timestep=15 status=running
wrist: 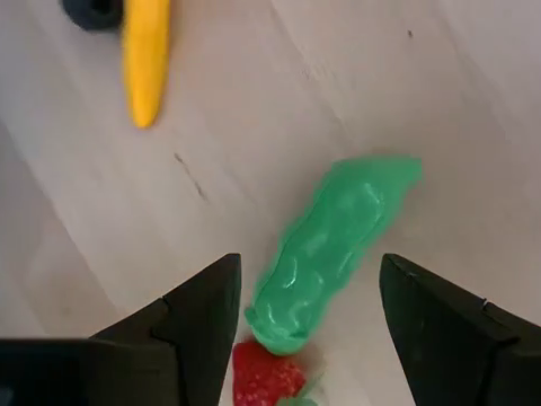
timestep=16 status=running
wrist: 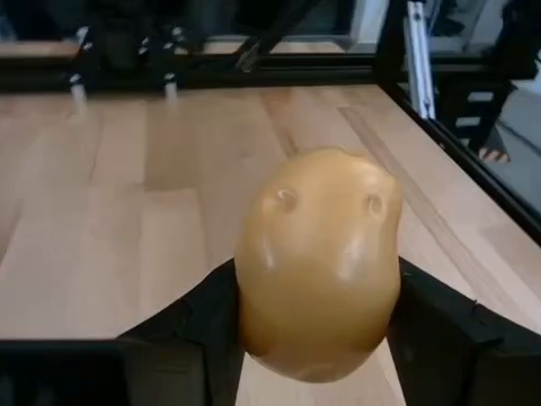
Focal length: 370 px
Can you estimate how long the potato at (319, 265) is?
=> Maybe 0.052 metres.
